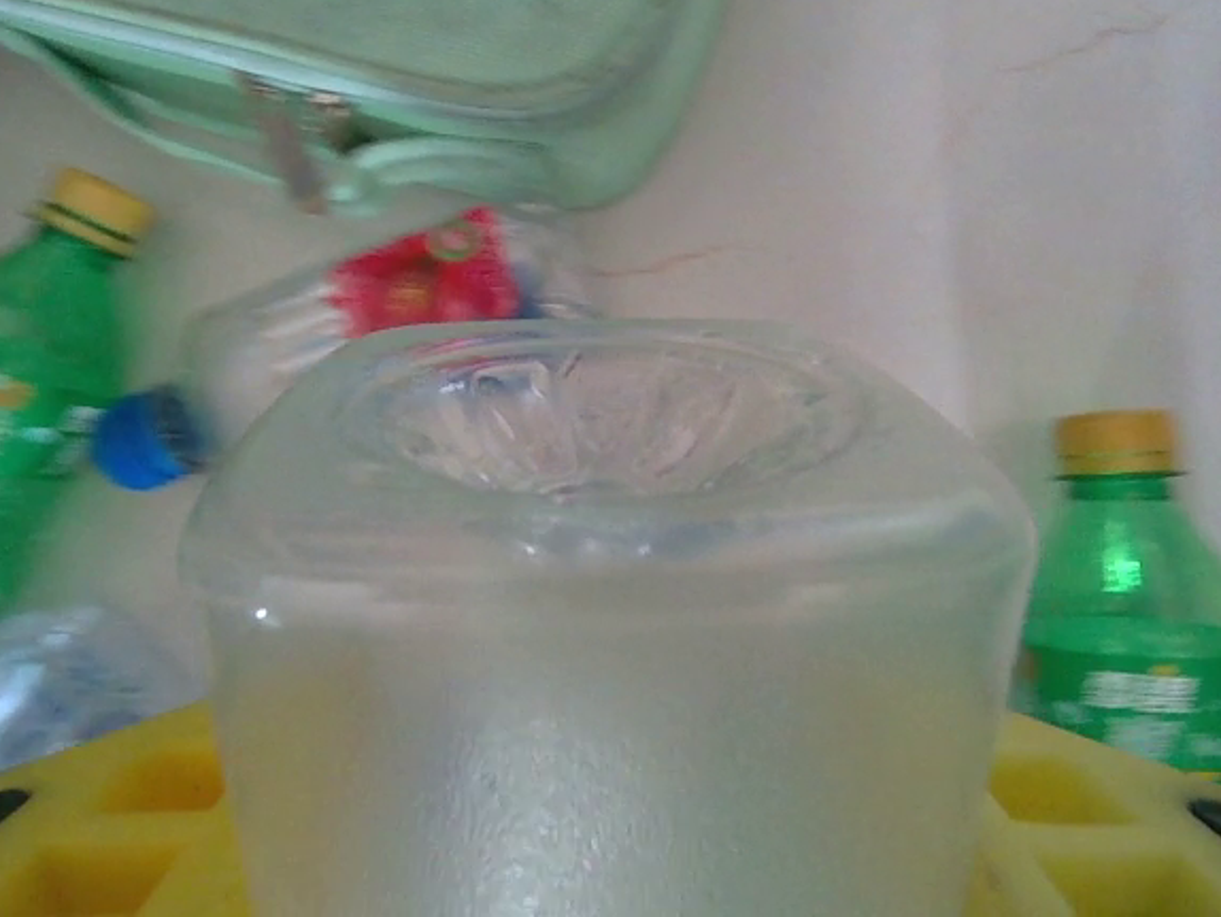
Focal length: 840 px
> A person stands in front of the camera, facing it. Which of their hands, right or left, is farther from the mint-green zip case seen at (341, 49)?
left
> If the green Sprite bottle seen at (1145, 660) were in the middle of the frame, which direction, left or right, would the camera turn to put the yellow cap seen at (92, 209) there instead?
left
> To put the green Sprite bottle seen at (1145, 660) at the image centre by sliding the object itself, should it move left or right?
left
